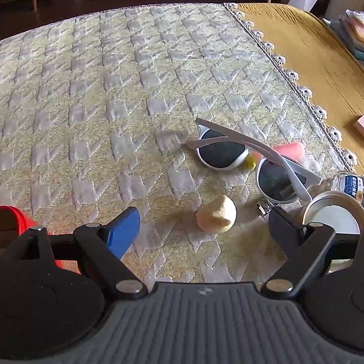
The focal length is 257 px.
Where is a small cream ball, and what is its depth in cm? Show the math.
Location: (216, 214)
Opposite edges: (199, 226), (235, 206)
Span in pixels = sqrt((235 - 199)^2 + (226 - 206)^2) = 41 px
True span ≈ 3.1 cm
Depth = focal length * true span / span in pixels = 257 * 3.1 / 41 = 19.4 cm
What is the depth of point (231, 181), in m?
0.226
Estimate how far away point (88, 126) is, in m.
0.240
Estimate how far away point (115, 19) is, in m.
0.358
